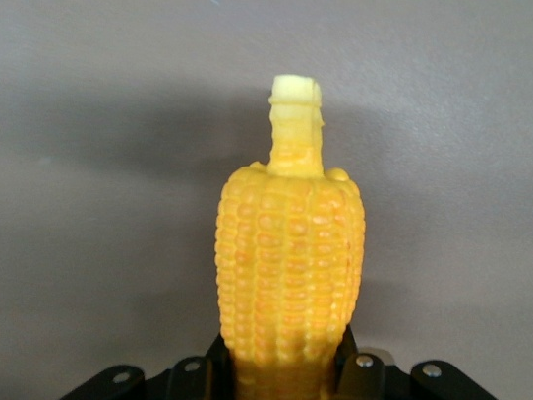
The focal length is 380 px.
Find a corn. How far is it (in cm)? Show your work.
Location: (290, 217)
Endpoints: (215, 249), (363, 249)
Size in the image = 363 - 215 = 148 px
True size ≈ 4.7 cm
Depth = focal length · true size / size in the image = 380 · 4.7 / 148 = 12.1 cm
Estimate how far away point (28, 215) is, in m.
0.162
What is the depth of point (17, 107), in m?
0.154
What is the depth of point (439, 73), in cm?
15.3
